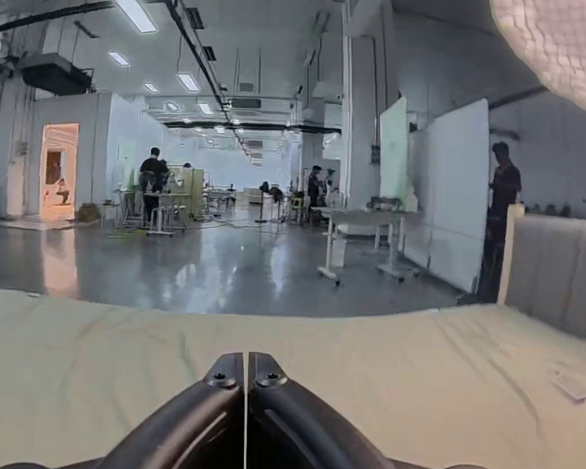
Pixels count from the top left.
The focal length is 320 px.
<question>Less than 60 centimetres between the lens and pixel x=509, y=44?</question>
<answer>No.</answer>
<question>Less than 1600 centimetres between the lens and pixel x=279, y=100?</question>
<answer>Yes.</answer>
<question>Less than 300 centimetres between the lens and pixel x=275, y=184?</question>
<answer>No.</answer>
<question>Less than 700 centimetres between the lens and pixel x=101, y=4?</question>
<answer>Yes.</answer>
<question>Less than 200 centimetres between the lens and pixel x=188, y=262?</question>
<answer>No.</answer>
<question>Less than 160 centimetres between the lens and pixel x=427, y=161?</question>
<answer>No.</answer>
